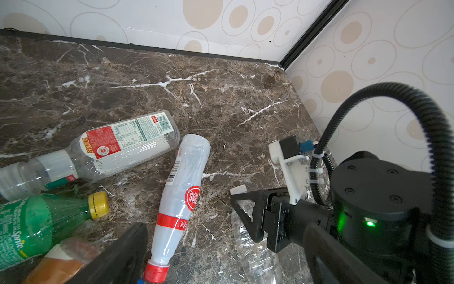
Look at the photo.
end effector tip to the frosted bottle seen at column 182, row 189 distance: 16.2 cm.
